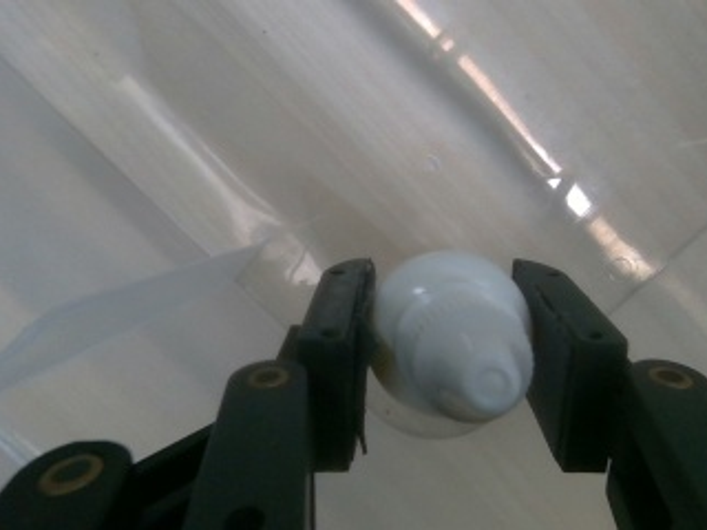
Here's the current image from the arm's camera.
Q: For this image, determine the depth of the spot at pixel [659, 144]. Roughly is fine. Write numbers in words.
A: fourteen centimetres
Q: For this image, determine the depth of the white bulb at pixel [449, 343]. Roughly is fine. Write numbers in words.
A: seven centimetres
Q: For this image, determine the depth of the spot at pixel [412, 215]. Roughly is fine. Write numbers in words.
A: fifteen centimetres
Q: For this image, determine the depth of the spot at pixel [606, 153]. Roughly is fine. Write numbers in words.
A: fourteen centimetres
